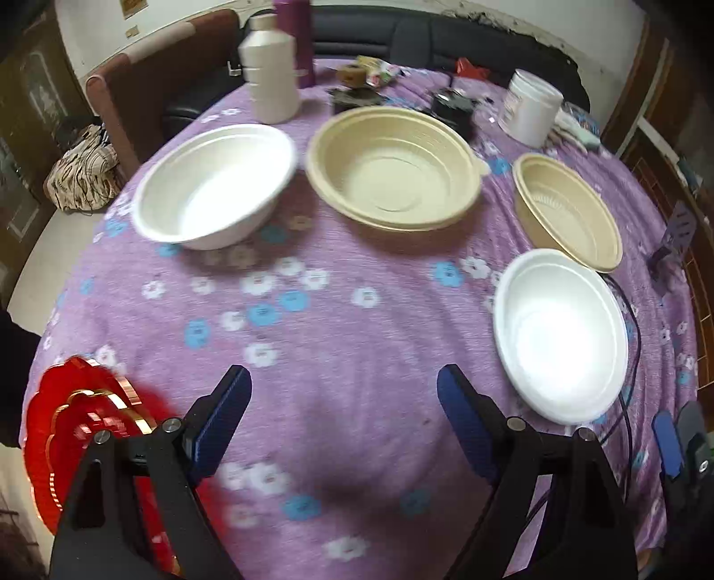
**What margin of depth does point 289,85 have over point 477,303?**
8.1 cm

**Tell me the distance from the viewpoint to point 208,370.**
17.3 cm

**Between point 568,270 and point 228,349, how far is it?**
27.4 cm

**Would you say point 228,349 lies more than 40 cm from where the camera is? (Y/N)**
N

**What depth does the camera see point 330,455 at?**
15.2 cm

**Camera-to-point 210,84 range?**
93.7 cm

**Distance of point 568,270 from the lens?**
17.2 cm

